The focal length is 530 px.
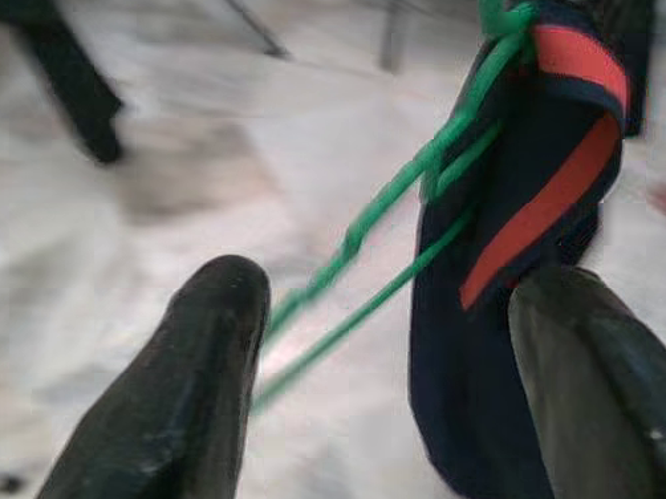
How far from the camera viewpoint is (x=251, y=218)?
1.02 meters

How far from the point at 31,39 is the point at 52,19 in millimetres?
51

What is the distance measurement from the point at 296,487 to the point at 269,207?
0.50 metres

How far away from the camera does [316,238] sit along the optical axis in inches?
38.26

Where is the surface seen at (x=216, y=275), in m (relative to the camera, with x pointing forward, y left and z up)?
(0.087, 0.019, -0.004)

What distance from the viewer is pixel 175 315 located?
0.239 ft

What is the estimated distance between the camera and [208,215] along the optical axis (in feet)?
3.39

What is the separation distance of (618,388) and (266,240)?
3.069ft

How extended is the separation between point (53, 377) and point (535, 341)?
0.97 metres

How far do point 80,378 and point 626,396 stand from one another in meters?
0.97

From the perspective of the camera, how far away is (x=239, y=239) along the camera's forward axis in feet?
3.26

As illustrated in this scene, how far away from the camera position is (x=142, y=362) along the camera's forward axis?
64 millimetres

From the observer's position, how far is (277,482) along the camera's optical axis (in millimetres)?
779

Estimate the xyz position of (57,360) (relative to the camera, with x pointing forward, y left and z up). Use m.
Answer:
(0.911, 0.469, -0.190)

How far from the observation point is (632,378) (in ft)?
0.20

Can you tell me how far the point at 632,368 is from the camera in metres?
0.06

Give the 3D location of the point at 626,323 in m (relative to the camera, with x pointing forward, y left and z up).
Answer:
(0.070, -0.040, -0.010)

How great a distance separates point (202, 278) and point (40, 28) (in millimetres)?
982
